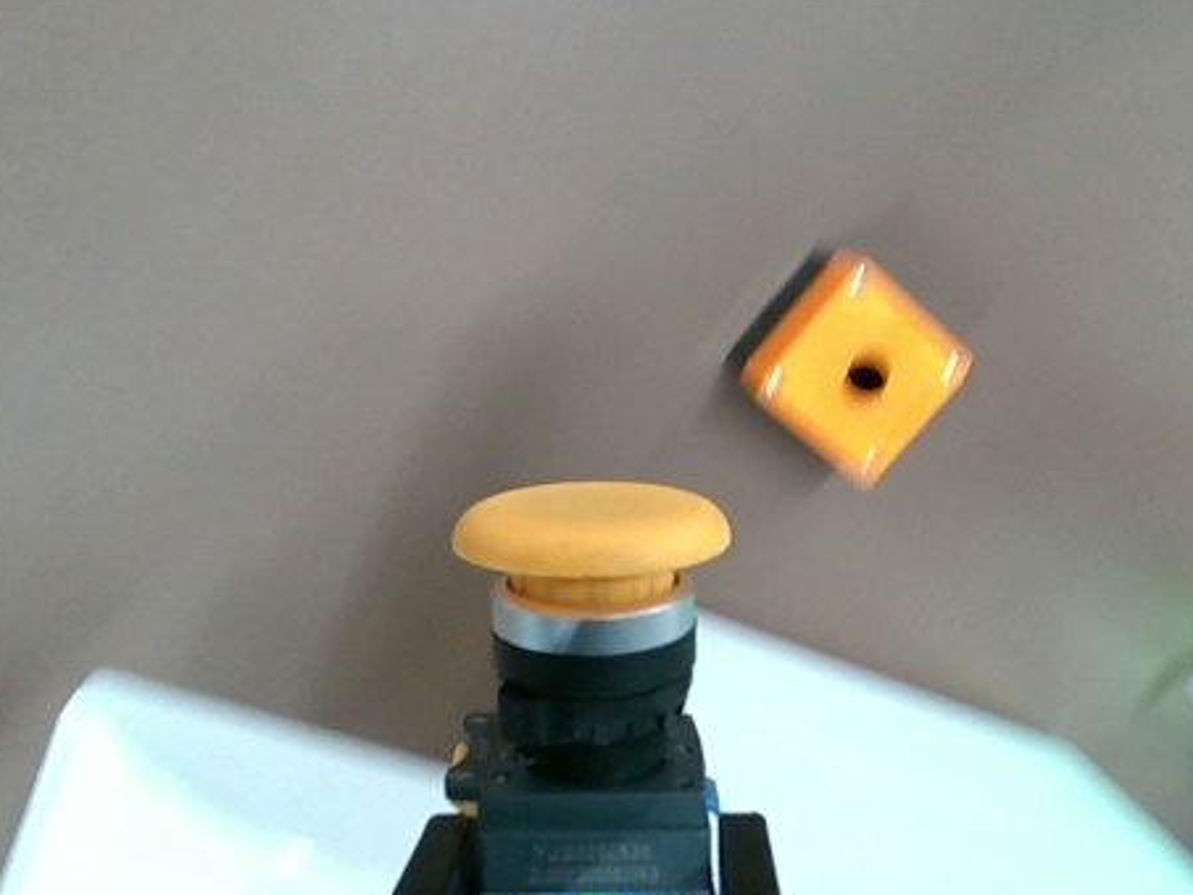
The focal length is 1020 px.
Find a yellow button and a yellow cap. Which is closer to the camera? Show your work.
Yellow button: at (857, 367), depth ~ 47.9 cm
Yellow cap: at (578, 546), depth ~ 14.1 cm
Compare the depths: 14.1 < 47.9
Answer: yellow cap
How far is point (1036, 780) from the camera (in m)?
0.585
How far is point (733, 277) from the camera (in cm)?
50.8
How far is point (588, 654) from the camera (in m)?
0.141
